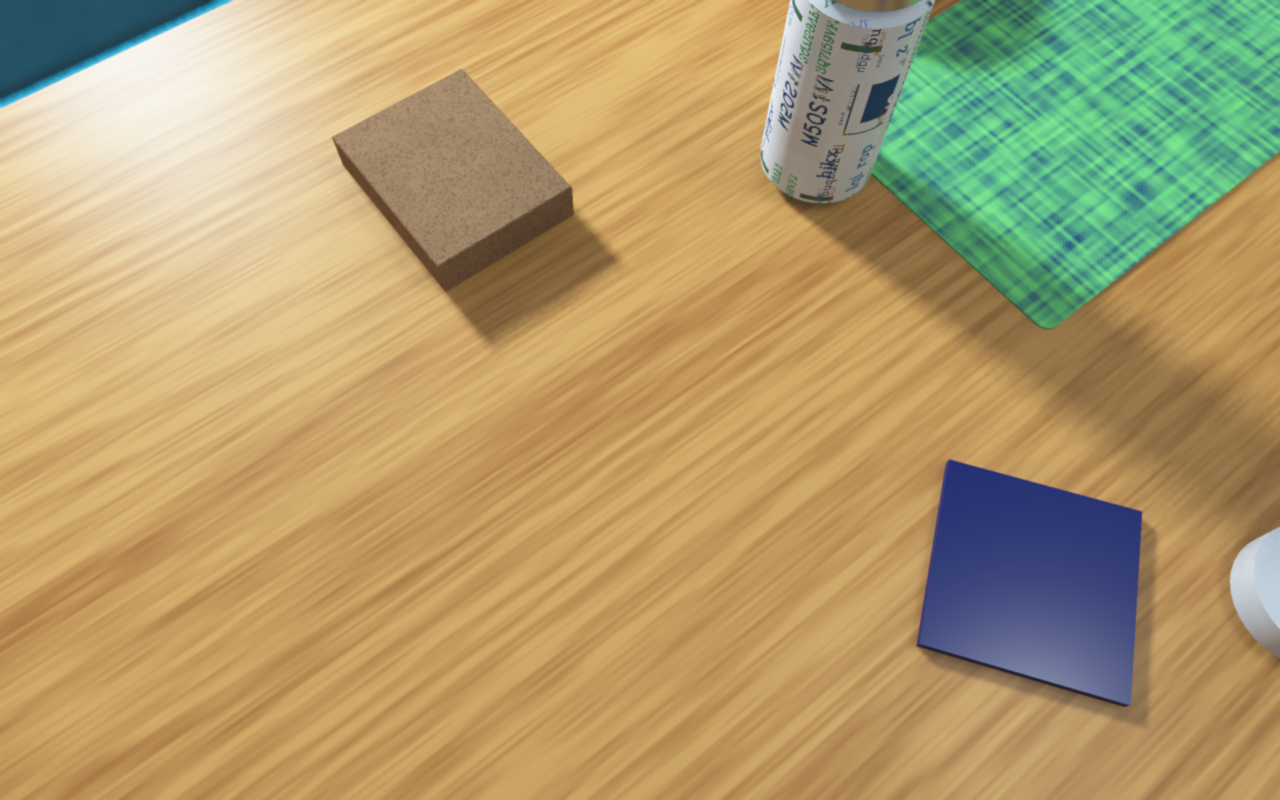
**Give me the depth of the box seen at (454, 178). I need it in meters.**
0.52

**How much distance separates the camera from the point at (1126, 544) (meters)?**
0.46

**Along the viewing direction, how far away is the tile seen at (1034, 582) (meters)?**
0.45

**The point at (947, 460): less than 0.7 m from camera?**
yes

